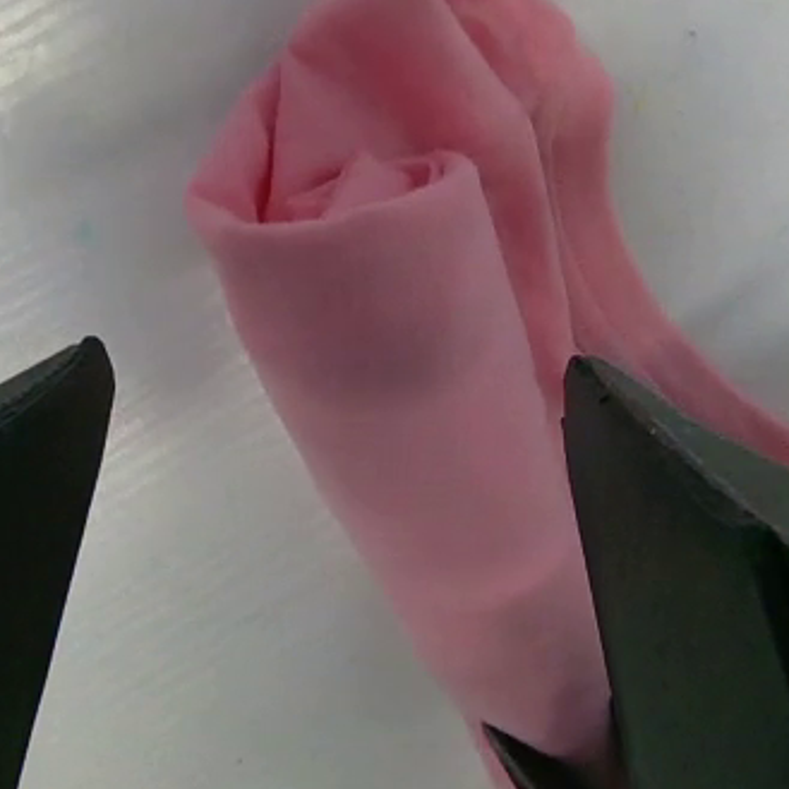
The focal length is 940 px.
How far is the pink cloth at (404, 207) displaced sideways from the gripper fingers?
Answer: right by 1.2 centimeters
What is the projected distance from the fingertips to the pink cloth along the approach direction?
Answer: 4.6 centimeters
